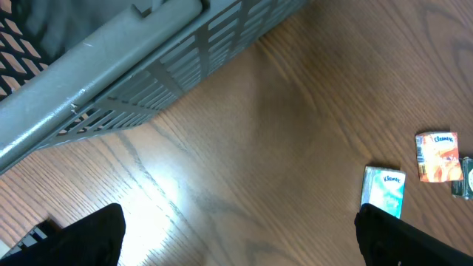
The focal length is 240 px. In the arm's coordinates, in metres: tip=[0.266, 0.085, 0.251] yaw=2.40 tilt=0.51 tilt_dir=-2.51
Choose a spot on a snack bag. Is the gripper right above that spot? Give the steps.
Snack bag: pixel (437, 143)
Going straight down, the gripper lands at: (217, 164)
Error right in the picture ≈ 0.326 m
Error up in the picture ≈ 0.032 m
Picture right, in the arm's axes = (cos(yaw), sin(yaw)) = (cos(2.40), sin(2.40)) = (-0.737, 0.675)
Picture up, in the arm's axes = (-sin(yaw), cos(yaw)) = (-0.675, -0.737)
Move = error right · picture right + error up · picture up = 0.326 · (-0.737, 0.675) + 0.032 · (-0.675, -0.737) = (-0.262, 0.196) m
Goal = tip + move = (0.266, 0.085) + (-0.262, 0.196) = (0.004, 0.281) m
Distance to move = √((-0.262)² + 0.196²) = 0.327 m
Lined up (within 0.02 m)? 0.327 ≥ 0.02, so no
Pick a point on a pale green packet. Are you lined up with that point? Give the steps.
Pale green packet: pixel (385, 180)
Going straight down, the gripper lands at: (217, 164)
Error right in the picture ≈ 0.241 m
Error up in the picture ≈ -0.022 m
Picture right, in the arm's axes = (cos(yaw), sin(yaw)) = (cos(2.40), sin(2.40)) = (-0.737, 0.675)
Picture up, in the arm's axes = (-sin(yaw), cos(yaw)) = (-0.675, -0.737)
Move = error right · picture right + error up · picture up = 0.241 · (-0.737, 0.675) + (-0.022) · (-0.675, -0.737) = (-0.163, 0.179) m
Goal = tip + move = (0.266, 0.085) + (-0.163, 0.179) = (0.103, 0.264) m
Distance to move = √((-0.163)² + 0.179²) = 0.242 m
Lined up (within 0.02 m)? 0.242 ≥ 0.02, so no
